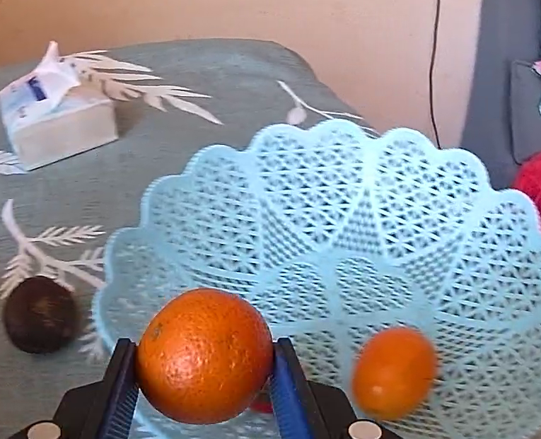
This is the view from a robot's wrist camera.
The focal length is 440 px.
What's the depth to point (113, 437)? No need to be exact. 8 centimeters
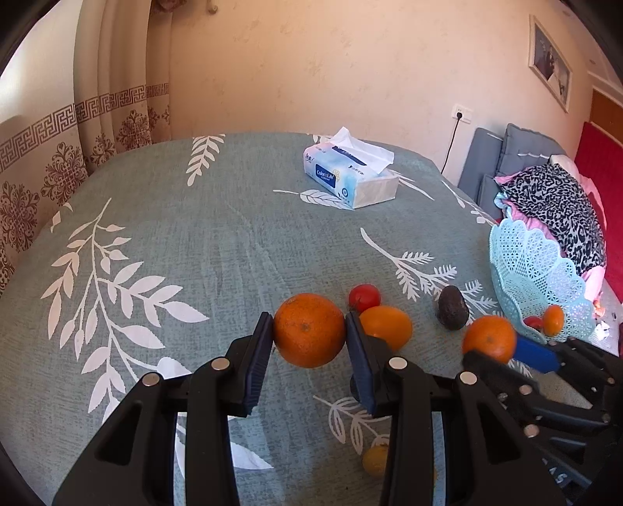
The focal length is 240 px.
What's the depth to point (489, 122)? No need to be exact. 107 centimeters
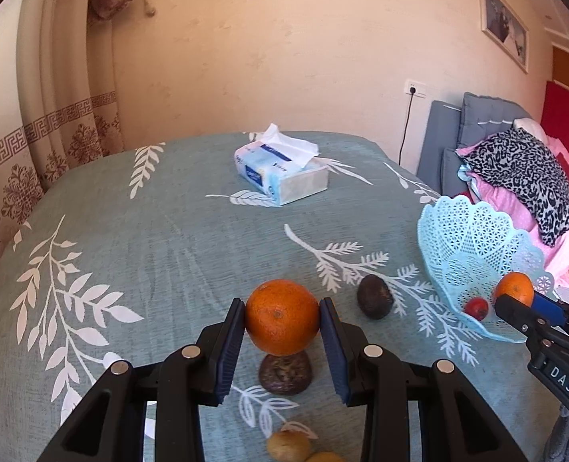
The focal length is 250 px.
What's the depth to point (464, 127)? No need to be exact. 113 centimeters
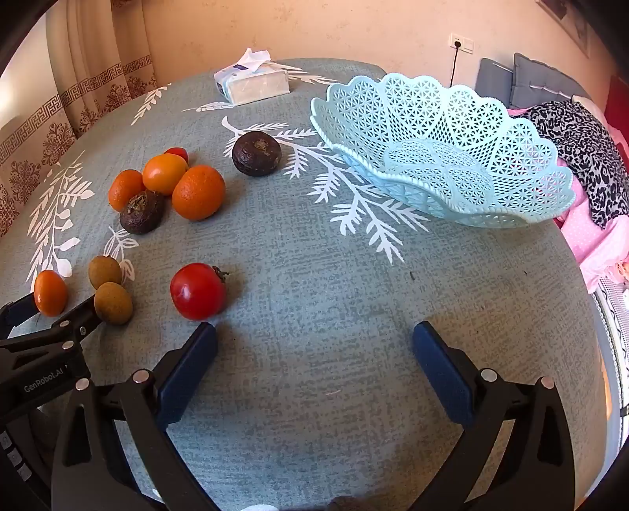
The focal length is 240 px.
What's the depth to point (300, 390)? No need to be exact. 9 centimeters
